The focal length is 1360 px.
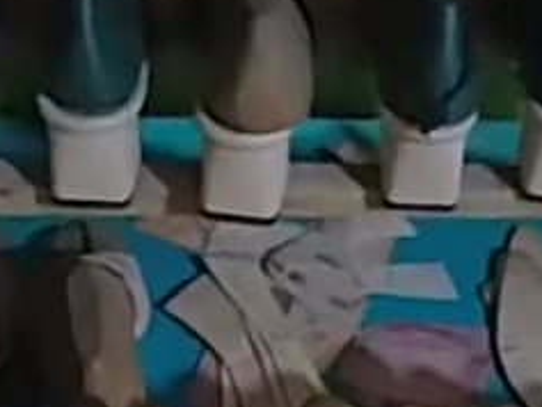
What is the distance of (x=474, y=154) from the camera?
84.0cm

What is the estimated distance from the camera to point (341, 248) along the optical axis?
1120 mm

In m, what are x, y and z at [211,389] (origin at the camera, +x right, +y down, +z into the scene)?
(-0.044, 0.137, 1.005)

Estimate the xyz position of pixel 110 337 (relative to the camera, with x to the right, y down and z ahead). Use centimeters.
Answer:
(-10.5, 8.9, 91.1)

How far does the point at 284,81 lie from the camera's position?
74.4 cm

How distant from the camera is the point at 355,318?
1.06m

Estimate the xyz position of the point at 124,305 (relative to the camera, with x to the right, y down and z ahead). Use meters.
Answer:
(-0.102, 0.072, 0.968)

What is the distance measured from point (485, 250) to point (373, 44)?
1.058ft

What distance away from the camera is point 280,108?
0.74 metres

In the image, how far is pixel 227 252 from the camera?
1091mm

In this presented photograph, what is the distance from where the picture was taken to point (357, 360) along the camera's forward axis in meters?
1.04

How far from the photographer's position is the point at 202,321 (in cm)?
105.0

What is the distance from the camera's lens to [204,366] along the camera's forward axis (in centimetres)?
102.1
